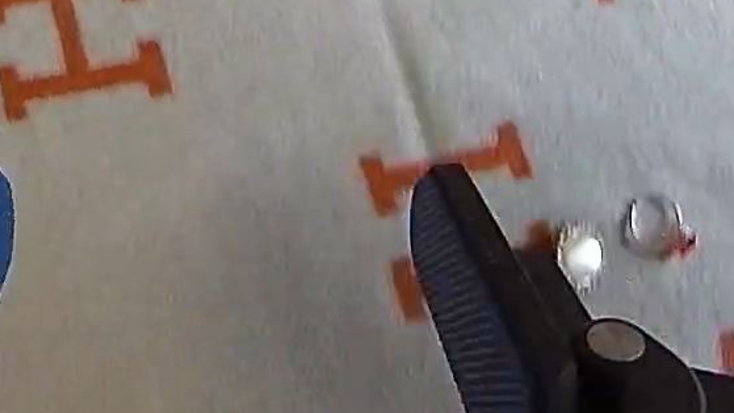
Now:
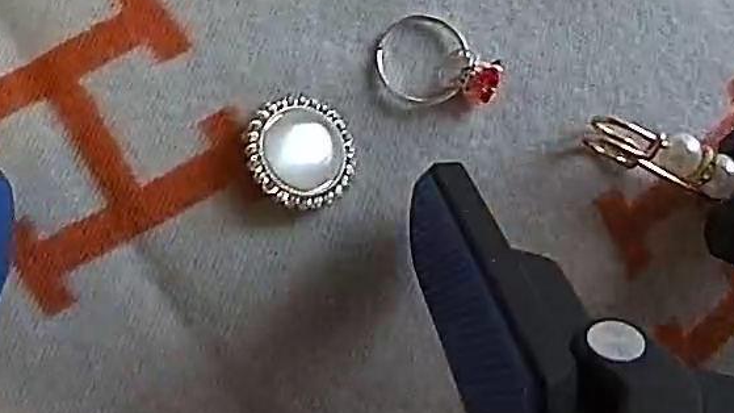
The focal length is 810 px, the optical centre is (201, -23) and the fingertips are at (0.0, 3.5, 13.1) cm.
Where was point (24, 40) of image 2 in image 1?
[433, 142]
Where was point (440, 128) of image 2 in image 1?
[652, 265]
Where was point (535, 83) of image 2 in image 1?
[709, 253]
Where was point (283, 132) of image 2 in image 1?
[575, 243]
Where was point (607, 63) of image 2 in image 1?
out of view
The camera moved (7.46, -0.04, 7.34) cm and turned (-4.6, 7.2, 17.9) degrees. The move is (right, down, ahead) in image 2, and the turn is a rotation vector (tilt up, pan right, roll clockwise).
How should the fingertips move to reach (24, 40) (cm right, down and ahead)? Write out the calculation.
Match in image 1: (433, 142)
Lens distortion: small
Corrected for the turn = (433, 142) rotated by (4.6, -7.2, -17.9) degrees = (354, 12)
Parallax in x = 354 − 24 = 330 px
Pixels from centre = 354 − 201 = 153 px
Depth = (focal length × move right − pixels from centre × move ahead) ÷ parallax = (810 × 7.46 − 153 × 7.34) ÷ 330 = (6042.6 − 1123.02) ÷ 330 = 4919.58 ÷ 330 = 14.9 cm
Right of the camera = (x − centre x) × depth ÷ focal length = (24 − 201) × 14.9 ÷ 810 = -3.3 cm
Down from the camera = (y − centre y) × depth ÷ focal length = (40 − (-23)) × 14.9 ÷ 810 = 1.2 cm
From the fingertips = (right, down, depth) − fingertips = (-3.3, 1.2, 14.9) − (0.0, 3.5, 13.1) = (-3.3, -2.3, 1.8) cm
If I closed now, would that point be between the fingertips? no
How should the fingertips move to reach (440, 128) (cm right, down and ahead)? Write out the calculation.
Match in image 1: (652, 265)
Lens distortion: too large to triangulate
Depth ≈ 13.3 cm
Right of the camera ≈ 4.1 cm
Down from the camera ≈ 2.6 cm
From the fingertips = (right, down, depth) − fingertips = (4.1, 2.6, 13.3) − (0.0, 3.5, 13.1) = (4.1, -0.9, 0.2) cm
If I closed now, would that point be between the fingertips? maybe
